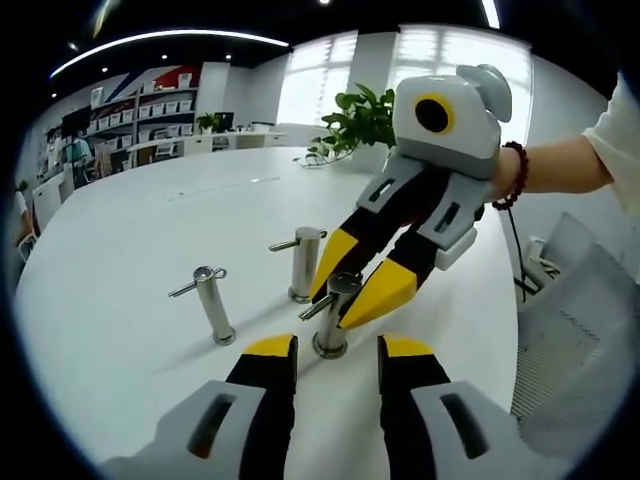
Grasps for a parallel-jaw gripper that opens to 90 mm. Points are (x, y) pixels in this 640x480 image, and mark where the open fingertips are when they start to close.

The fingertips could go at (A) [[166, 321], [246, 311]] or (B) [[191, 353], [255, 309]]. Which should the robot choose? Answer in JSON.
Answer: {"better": "A", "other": "slips"}

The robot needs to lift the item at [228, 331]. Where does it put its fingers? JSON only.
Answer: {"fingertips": [[168, 323], [244, 294]]}

